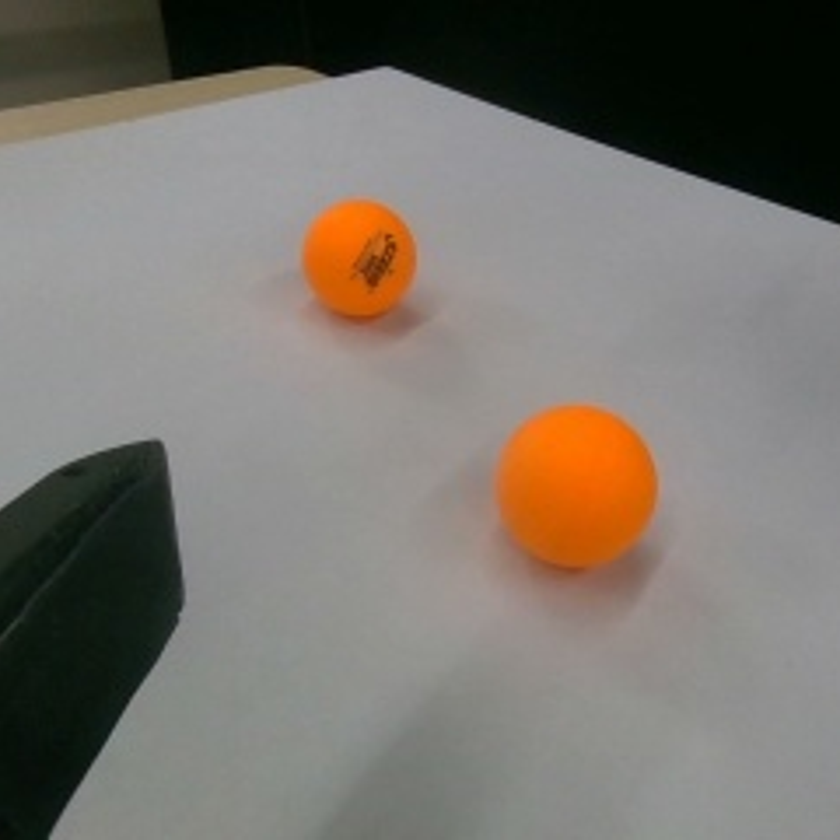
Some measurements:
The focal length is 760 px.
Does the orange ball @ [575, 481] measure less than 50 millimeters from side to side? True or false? True
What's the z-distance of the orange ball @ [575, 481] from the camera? 6.8 inches
